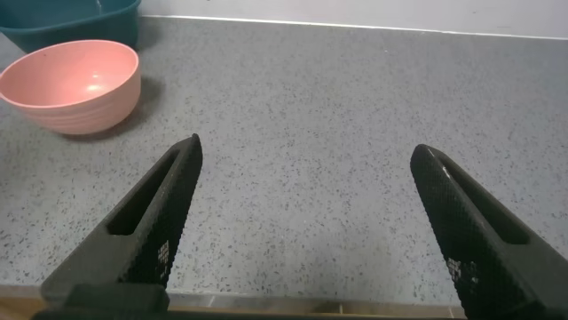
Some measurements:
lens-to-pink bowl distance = 39.2 cm
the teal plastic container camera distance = 49.5 cm
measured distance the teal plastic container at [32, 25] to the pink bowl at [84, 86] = 23.4 cm
